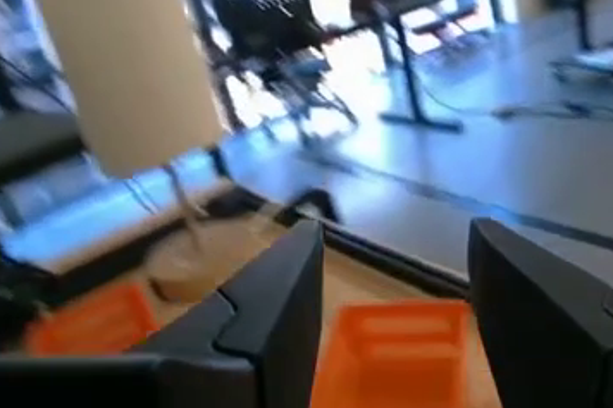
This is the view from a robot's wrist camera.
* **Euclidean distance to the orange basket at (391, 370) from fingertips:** 41.3cm
